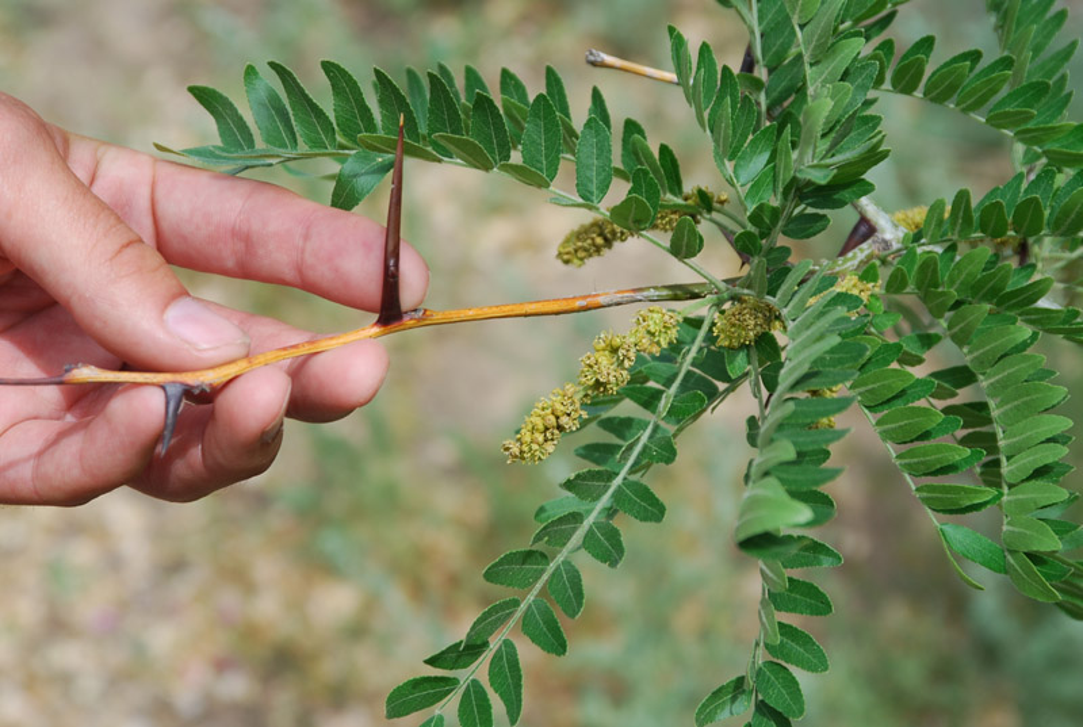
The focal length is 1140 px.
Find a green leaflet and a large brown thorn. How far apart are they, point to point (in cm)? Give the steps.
Green leaflet: pixel (542, 138), depth ~ 17.9 cm
Large brown thorn: pixel (393, 240), depth ~ 17.3 cm
Difference across the image ~ 2.8 cm
Depth difference = 17.9 - 17.3 = 0.6 cm
Distance = sqrt(difference across the image**2 + depth difference**2) = sqrt(2.8**2 + 0.6**2) = 2.9 cm
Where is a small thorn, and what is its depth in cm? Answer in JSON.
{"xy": [171, 412], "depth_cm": 17.4}
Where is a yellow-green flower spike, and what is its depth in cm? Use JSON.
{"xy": [590, 383], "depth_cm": 18.0}
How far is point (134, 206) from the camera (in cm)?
25.6
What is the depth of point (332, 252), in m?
0.23
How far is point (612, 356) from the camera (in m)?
0.18
